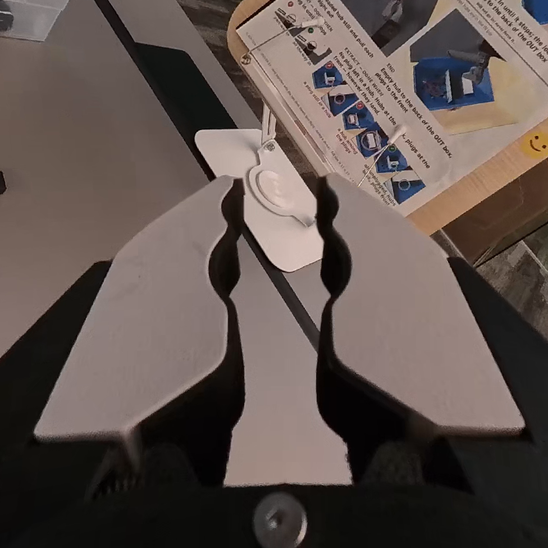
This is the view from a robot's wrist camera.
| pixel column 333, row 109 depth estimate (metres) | 0.453 |
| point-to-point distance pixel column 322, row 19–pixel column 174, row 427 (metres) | 0.485 |
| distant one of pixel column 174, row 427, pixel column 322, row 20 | pixel column 322, row 20 |
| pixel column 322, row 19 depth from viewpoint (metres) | 0.449 |
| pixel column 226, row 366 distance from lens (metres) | 0.076 |
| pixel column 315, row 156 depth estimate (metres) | 0.449 |
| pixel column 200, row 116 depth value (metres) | 0.611 |
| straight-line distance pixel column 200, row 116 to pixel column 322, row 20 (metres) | 0.229 |
